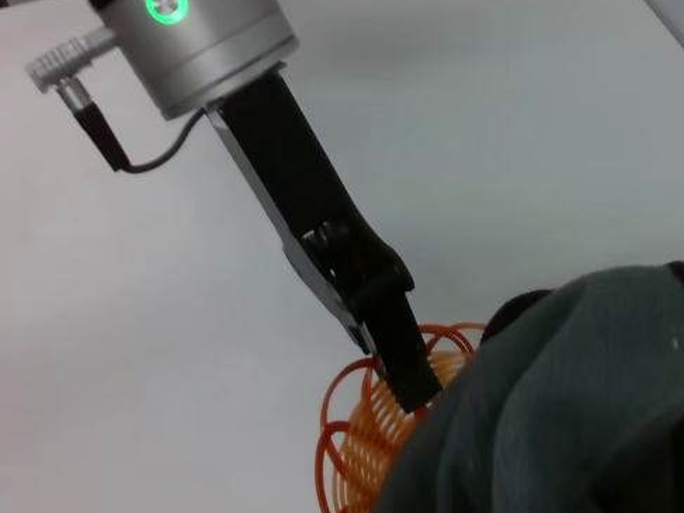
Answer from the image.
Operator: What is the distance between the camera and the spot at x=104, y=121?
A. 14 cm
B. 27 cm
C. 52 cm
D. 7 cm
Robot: B
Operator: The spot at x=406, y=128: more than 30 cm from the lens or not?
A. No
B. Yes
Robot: B
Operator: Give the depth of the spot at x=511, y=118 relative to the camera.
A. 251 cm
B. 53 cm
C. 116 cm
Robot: B
